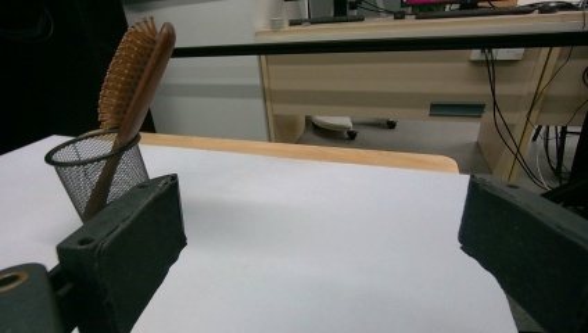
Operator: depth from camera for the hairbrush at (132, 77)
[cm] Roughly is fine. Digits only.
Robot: 28
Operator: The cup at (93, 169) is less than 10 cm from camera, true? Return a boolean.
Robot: False
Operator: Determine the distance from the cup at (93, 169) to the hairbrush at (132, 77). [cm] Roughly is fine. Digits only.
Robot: 10
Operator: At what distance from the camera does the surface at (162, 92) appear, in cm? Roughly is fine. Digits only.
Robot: 171
